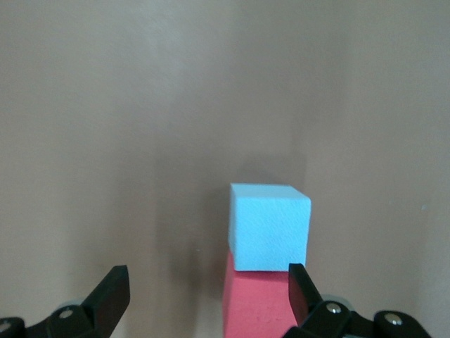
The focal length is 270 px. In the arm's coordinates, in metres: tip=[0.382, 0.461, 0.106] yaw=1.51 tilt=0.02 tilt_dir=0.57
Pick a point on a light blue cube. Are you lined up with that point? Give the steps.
Light blue cube: pixel (268, 225)
Spot straight below the gripper: (213, 215)
Gap right in the image ≈ 0.043 m
Gap up in the image ≈ 0.012 m, ignoring height (the point only appears below the landing spot because of the viewpoint)
Image right, in the arm's axes = (cos(yaw), sin(yaw)) = (cos(1.51), sin(1.51)) = (0.061, 0.998)
Image up, in the arm's axes = (-sin(yaw), cos(yaw)) = (-0.998, 0.061)
Move = gap right * image right + gap up * image up = 0.043 * (0.061, 0.998) + 0.012 * (-0.998, 0.061) = (-0.009, 0.044) m
Target = tip + move = (0.382, 0.461) + (-0.009, 0.044) = (0.373, 0.505) m
Distance to move = sqrt((-0.009)^2 + 0.044^2) = 0.045 m
Lined up (within 0.02 m)? 0.045 >= 0.02, so no
